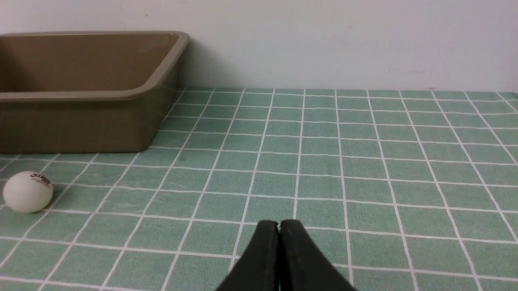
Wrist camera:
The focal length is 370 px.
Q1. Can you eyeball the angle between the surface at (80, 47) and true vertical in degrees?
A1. 4 degrees

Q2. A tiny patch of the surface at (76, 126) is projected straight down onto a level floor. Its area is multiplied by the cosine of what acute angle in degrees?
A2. 75 degrees

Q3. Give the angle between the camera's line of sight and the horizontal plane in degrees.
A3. 33 degrees

